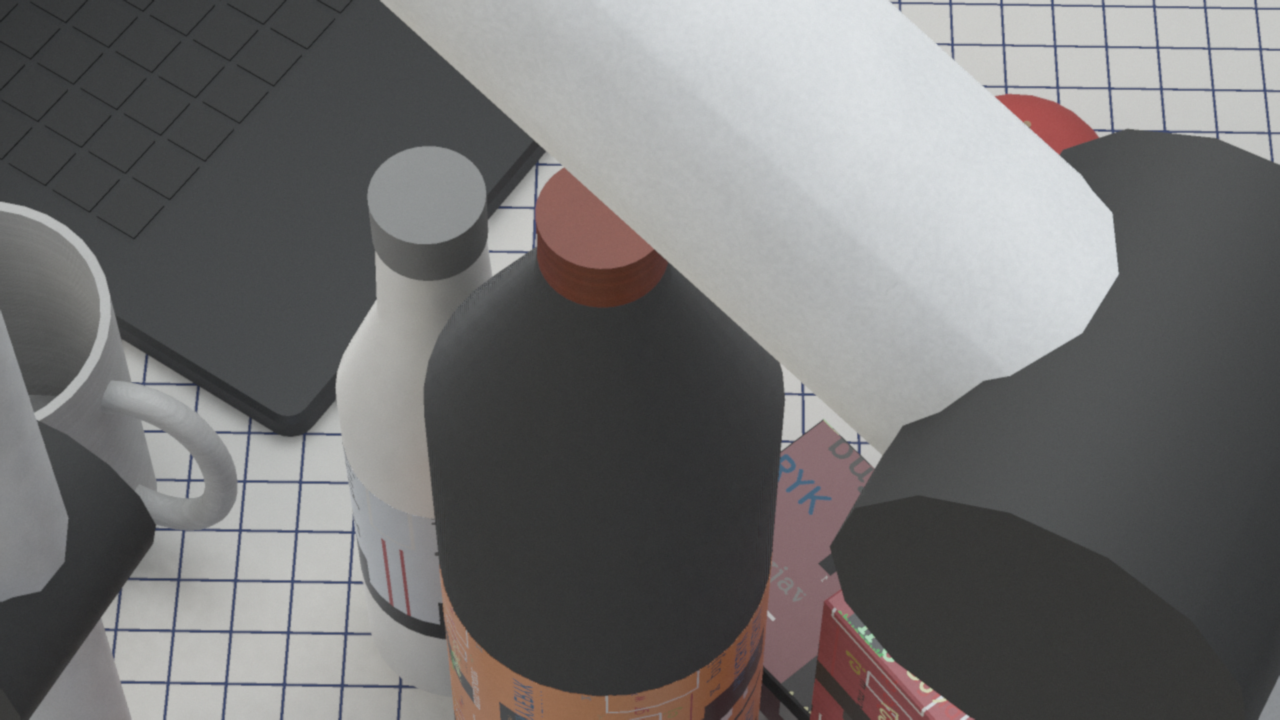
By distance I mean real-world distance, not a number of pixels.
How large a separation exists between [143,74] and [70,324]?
0.445 feet

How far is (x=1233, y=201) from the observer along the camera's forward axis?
39.2cm

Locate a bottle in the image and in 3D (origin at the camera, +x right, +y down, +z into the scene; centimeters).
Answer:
(601, 483), at (-0.9, 2.9, 74.9)

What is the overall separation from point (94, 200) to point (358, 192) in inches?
3.47

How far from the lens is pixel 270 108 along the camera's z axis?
1.098m

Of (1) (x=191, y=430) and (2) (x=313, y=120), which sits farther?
(2) (x=313, y=120)

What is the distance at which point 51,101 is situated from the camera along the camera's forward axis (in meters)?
1.098

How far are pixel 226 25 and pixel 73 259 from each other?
180 mm

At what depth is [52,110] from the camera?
43.18 inches

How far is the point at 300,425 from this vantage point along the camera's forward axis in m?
1.037

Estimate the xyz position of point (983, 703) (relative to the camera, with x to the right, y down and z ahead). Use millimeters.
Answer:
(44, 44, 410)

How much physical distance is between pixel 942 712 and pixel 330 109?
38.3cm

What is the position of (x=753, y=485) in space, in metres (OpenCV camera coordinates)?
(0.027, 0.030, 0.769)

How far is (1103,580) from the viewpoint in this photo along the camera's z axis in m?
0.370

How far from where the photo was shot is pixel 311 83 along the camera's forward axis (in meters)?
1.103

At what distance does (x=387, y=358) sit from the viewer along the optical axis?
858 mm

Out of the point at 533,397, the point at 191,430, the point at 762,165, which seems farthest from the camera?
the point at 191,430

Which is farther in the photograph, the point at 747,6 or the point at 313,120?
the point at 313,120
